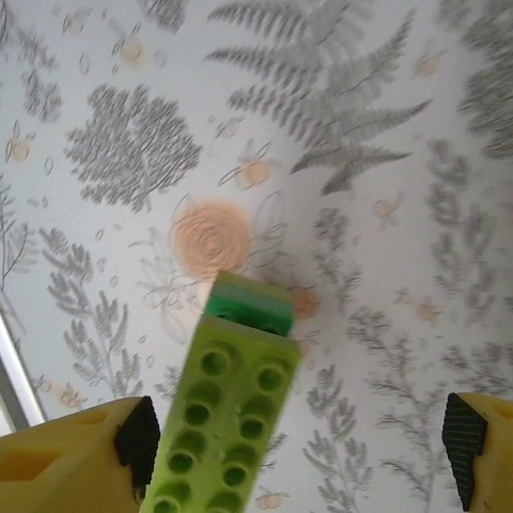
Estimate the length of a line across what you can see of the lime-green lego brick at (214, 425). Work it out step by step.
Actual size ≈ 3.0 cm
Edge pixels: (170, 411), (268, 443)
Size in the image = √((268 - 170)² + (443 - 411)²) = 103 px
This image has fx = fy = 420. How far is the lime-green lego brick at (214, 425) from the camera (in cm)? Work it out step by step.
Distance = focal length · actual size / size in the image = 420 · 3.0 / 103 = 12.2 cm
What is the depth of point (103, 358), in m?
0.22
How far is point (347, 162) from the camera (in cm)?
21.4
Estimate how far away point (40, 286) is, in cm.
21.3
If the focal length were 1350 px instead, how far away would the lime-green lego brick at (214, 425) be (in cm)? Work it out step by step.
Distance = focal length · actual size / size in the image = 1350 · 3.0 / 103 = 39.3 cm
